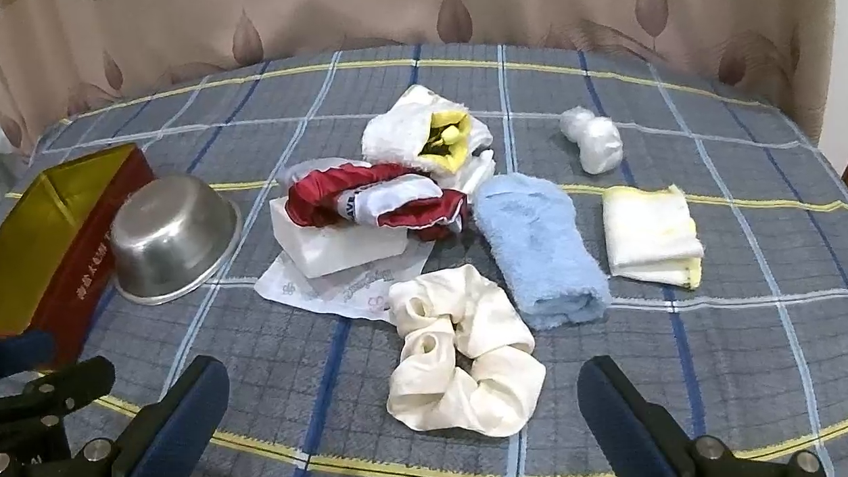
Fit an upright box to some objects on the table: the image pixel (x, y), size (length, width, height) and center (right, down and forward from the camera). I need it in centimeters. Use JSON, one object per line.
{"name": "white folded cloth", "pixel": [466, 361], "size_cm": [8.7, 7.3, 3.3], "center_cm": [2.1, 5.9, 20.6]}
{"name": "blue folded towel", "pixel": [528, 223], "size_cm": [9.9, 6.6, 3.4], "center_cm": [6.9, 0.7, 25.2]}

